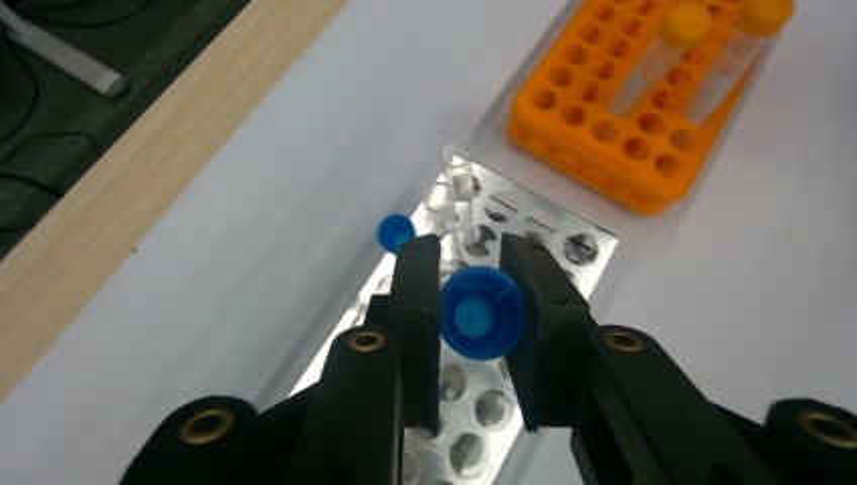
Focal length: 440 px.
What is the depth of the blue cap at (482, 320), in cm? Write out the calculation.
Actual span ≈ 1.8 cm
Opposite edges: (482, 267), (482, 358)
Span in pixels = 358 - 267 = 91 px
Distance from the camera = focal length × actual span / span in pixels = 440 × 1.8 / 91 = 8.7 cm
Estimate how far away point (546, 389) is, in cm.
7.9
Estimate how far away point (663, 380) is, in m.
0.062
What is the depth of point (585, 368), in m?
0.071
